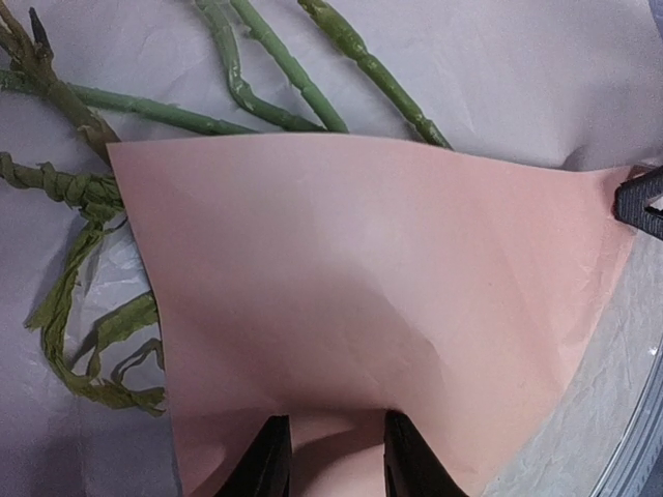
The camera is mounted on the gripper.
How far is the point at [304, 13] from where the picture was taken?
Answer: About 106 millimetres.
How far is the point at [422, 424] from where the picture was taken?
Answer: About 108 millimetres.
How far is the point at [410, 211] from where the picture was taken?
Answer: About 110 millimetres.
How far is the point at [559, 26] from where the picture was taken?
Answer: About 179 millimetres.
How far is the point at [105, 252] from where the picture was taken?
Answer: About 80 millimetres.
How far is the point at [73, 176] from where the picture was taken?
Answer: About 76 millimetres.
